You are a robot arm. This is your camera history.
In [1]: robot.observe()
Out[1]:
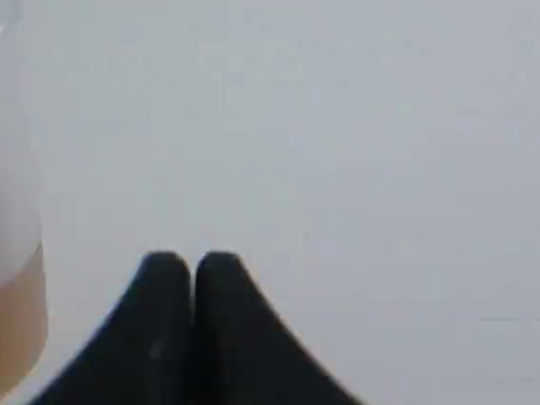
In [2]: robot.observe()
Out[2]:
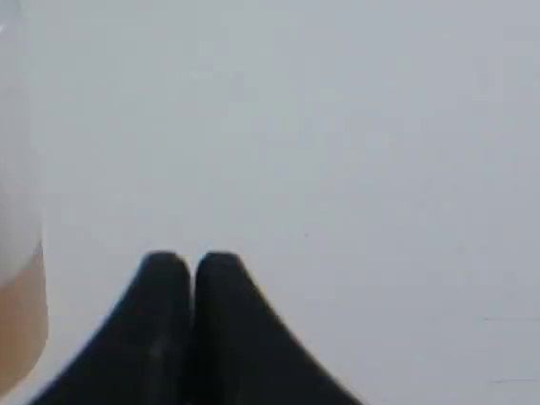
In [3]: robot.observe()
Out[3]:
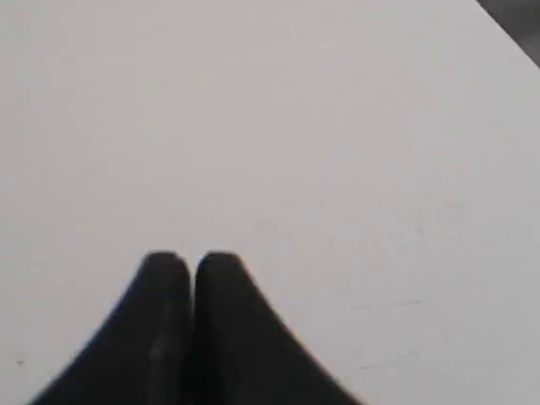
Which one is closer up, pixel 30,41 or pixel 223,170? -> pixel 223,170
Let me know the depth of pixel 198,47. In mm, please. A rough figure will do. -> approx. 556 mm
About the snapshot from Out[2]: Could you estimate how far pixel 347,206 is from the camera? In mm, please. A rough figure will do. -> approx. 426 mm
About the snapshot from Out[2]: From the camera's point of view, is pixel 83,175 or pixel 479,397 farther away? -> pixel 83,175
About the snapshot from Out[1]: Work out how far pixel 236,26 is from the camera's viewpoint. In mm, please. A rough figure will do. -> approx. 563 mm
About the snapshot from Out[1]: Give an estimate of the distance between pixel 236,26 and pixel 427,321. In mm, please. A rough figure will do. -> approx. 268 mm
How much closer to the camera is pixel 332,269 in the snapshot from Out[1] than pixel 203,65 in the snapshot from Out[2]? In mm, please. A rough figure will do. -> 129 mm
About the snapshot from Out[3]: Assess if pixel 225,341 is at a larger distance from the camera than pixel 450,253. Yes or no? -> no
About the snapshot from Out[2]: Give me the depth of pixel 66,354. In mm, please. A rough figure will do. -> approx. 331 mm
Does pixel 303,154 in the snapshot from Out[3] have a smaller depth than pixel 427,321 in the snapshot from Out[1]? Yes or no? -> no
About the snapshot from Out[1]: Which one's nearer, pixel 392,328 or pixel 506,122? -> pixel 392,328
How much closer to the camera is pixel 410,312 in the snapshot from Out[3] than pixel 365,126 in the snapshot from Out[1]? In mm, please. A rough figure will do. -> 98 mm
